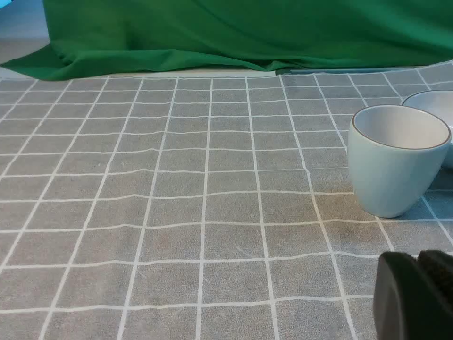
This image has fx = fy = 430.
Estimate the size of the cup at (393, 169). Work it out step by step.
Actual span ~ 9.5 cm
Edge pixels: (386, 217), (404, 106)
Span in pixels = sqrt((404 - 386)**2 + (217 - 106)**2) = 112 px
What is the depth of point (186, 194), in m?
0.386
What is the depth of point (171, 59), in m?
0.616
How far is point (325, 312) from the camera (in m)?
0.281
